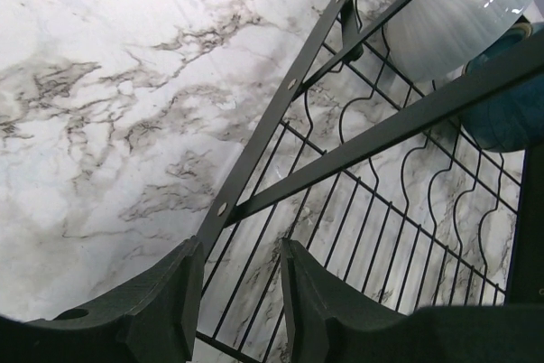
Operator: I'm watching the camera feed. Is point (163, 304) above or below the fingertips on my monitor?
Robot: below
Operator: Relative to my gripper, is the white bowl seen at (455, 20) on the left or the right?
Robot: right
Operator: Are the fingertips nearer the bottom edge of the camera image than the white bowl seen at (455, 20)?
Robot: yes
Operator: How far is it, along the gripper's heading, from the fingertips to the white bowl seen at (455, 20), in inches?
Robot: 7.6 in
